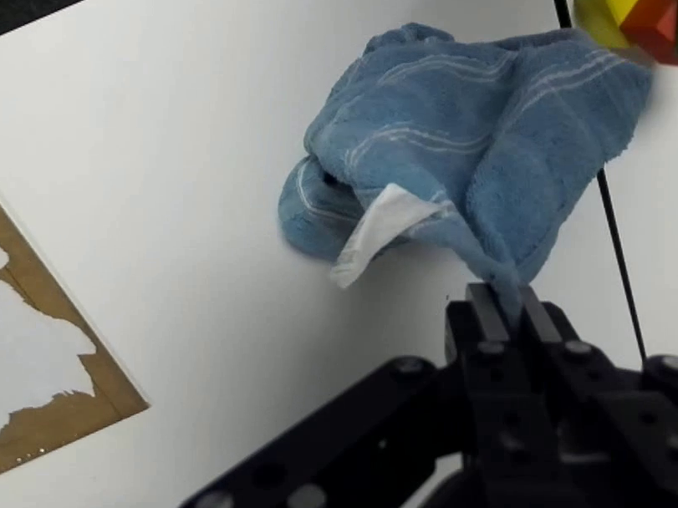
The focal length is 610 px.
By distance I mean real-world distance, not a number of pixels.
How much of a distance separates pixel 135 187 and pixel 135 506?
0.330 meters

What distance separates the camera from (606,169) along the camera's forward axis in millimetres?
525

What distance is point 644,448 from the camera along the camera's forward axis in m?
0.089

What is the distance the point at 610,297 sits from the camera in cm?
58.3

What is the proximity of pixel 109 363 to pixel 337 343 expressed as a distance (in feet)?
0.663

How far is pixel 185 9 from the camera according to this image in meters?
0.464

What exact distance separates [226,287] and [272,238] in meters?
0.061

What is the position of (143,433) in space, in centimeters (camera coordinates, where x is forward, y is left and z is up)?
(59.9, 18.3, -17.0)

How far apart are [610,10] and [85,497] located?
63.5 centimetres

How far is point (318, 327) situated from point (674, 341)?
371 millimetres

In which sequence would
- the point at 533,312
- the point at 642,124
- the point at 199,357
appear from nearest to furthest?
the point at 533,312 → the point at 642,124 → the point at 199,357

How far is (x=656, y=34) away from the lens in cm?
40.3

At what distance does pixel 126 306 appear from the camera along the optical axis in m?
0.549

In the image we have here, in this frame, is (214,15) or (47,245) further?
(47,245)

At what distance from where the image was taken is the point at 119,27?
1.532 feet

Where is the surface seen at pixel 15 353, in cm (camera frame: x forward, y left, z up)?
(55.9, 27.7, -8.7)

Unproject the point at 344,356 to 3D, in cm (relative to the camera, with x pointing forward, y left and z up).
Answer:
(58.2, -0.6, -9.7)

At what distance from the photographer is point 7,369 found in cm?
56.4

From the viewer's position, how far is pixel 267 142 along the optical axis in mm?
501

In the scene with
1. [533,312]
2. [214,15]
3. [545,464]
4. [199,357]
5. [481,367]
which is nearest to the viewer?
[545,464]

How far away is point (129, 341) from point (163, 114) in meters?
0.204

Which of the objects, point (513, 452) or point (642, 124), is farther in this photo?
point (642, 124)

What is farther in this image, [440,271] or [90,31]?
[440,271]
